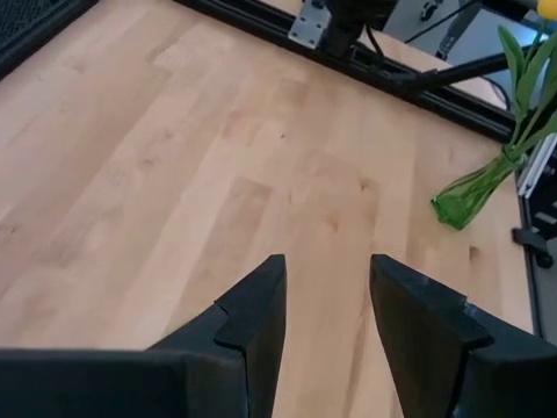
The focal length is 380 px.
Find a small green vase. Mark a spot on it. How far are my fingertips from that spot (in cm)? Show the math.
Where the fingertips would meet: pixel (329, 278), depth ≈ 11.0 cm
Small green vase: pixel (460, 201), depth ≈ 51.4 cm
Ahead = object depth − fingertip depth = 51.4 − 11.0 = 40.4 cm
Right of the fingertips ≈ 21.7 cm
Down from the fingertips ≈ -3.5 cm
Straight-line distance = √(ahead² + right² + down²) = √(40.4² + 21.7² + (-3.5)²) = 46.0 cm
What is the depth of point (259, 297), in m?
0.077
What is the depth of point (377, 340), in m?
0.410
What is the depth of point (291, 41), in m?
0.622
